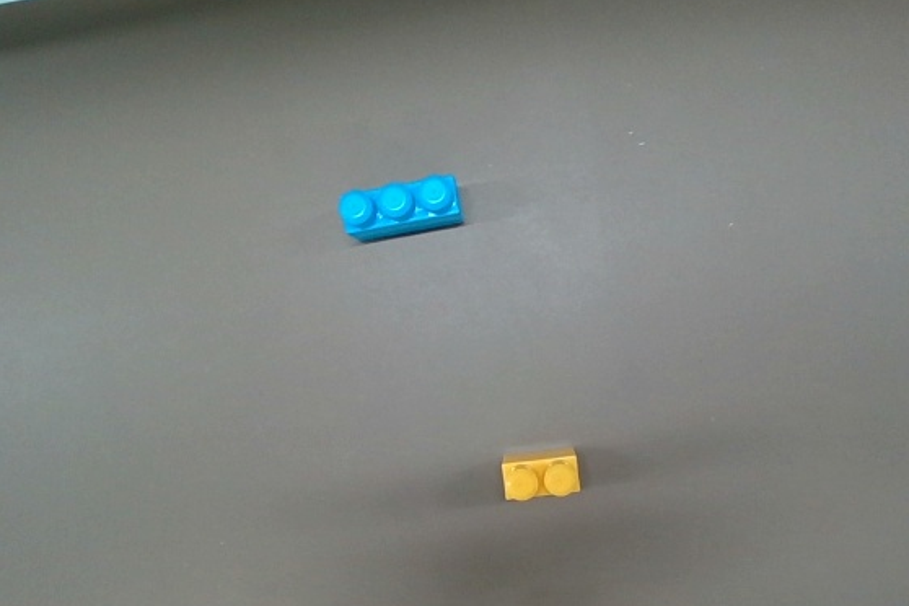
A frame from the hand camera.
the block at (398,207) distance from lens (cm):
49.8
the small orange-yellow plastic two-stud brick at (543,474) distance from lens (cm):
52.0
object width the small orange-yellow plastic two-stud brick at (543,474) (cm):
3.8
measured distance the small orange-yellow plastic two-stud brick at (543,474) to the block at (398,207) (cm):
24.4
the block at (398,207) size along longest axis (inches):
3.7
